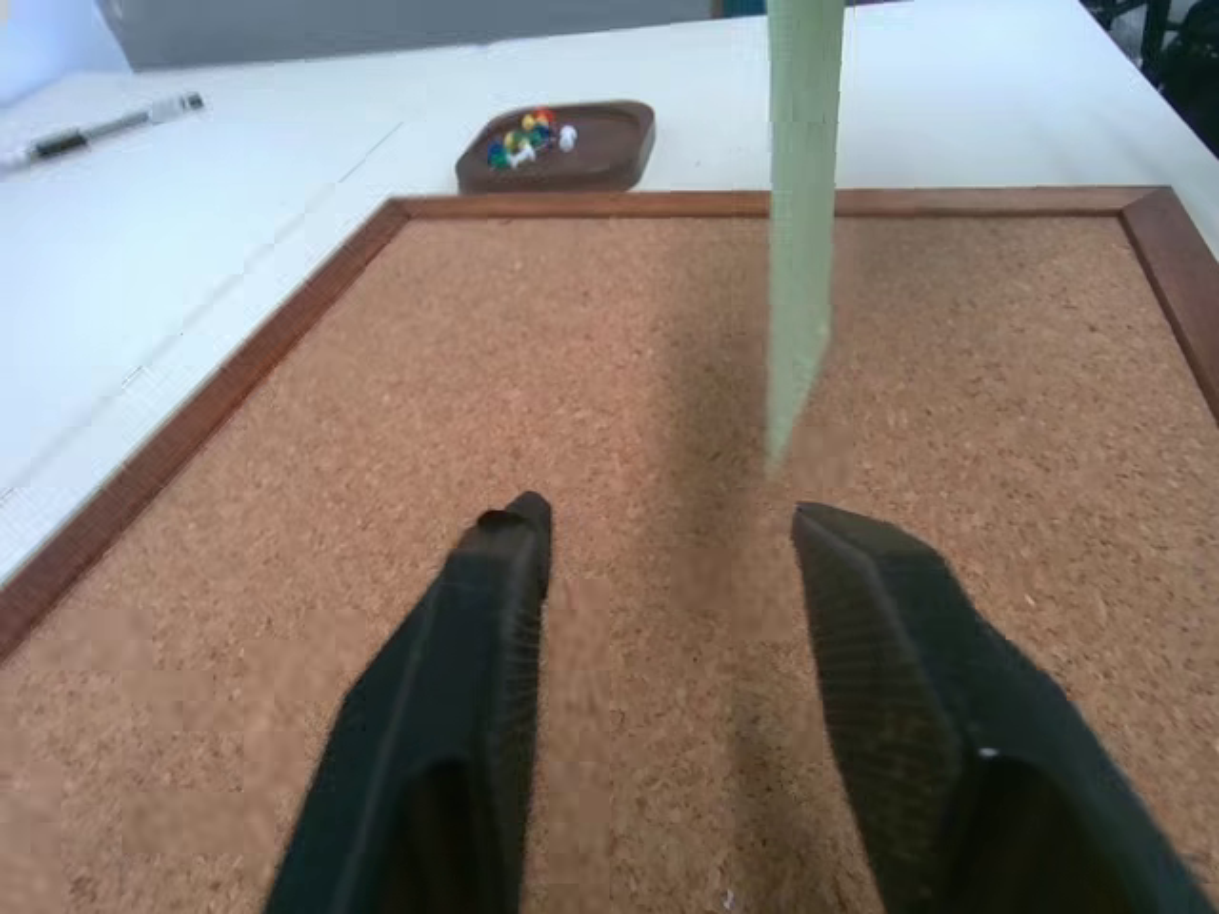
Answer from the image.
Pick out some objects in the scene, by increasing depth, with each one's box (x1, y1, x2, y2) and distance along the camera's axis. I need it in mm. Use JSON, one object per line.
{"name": "cork board", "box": [0, 190, 1219, 912], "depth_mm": 186}
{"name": "brown wooden tray", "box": [455, 101, 655, 194], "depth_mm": 351}

